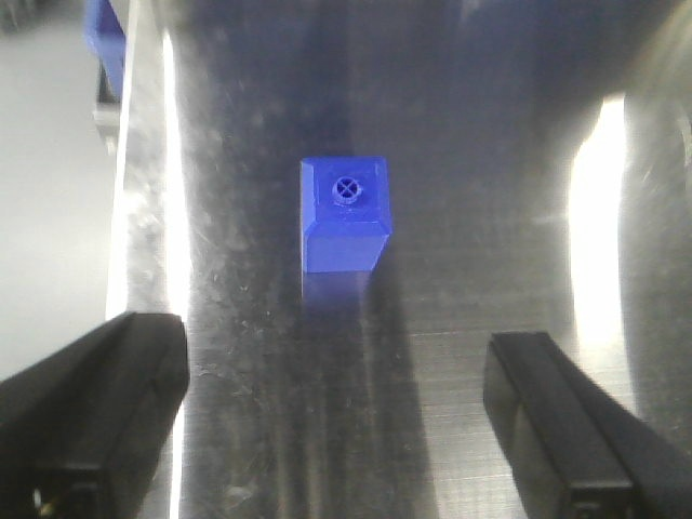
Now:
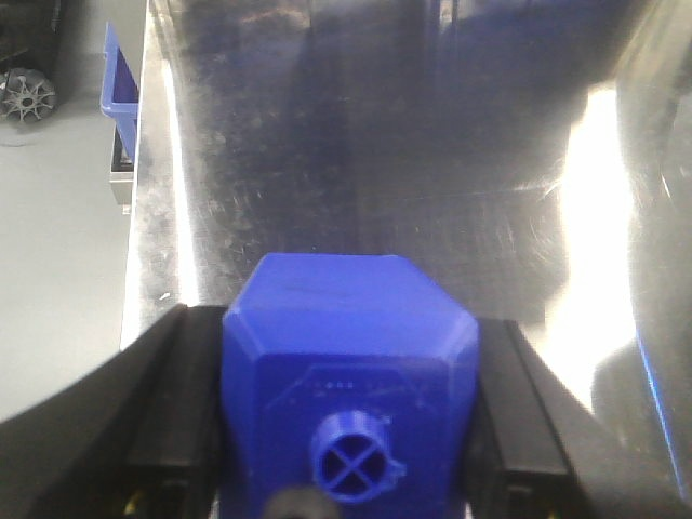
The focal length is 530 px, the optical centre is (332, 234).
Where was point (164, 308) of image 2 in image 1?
hidden
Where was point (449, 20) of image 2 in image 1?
[473, 7]
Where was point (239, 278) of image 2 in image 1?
[232, 307]
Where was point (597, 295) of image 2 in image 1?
[601, 344]
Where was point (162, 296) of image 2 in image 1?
hidden
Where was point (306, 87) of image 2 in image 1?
[313, 78]
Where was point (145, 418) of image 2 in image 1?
on the gripper
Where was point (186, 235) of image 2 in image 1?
[176, 252]
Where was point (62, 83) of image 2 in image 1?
out of view
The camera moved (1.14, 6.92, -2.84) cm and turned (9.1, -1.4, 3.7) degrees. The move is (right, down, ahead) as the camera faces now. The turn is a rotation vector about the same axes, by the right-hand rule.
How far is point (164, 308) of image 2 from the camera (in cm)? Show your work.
In image 1: hidden, so can't triangulate
Estimated depth ~ 32.7 cm
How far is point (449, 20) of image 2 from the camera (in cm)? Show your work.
In image 1: (473, 7)
Lens distortion: small
Corrected for the turn = (473, 7) rotated by (-9.1, 1.4, -3.7) degrees = (467, 91)
Parallax in y = 91 - 20 = 71 px
Pixels from centre = 91 - 234 = -143 px
Depth = (focal length * move down - pixels from centre * move ahead) / parallax = (530 * 6.92 - (-143) * (-2.84)) / 71 = (3667.6 - 406.12) / 71 = 3261.48 / 71 = 45.9 cm
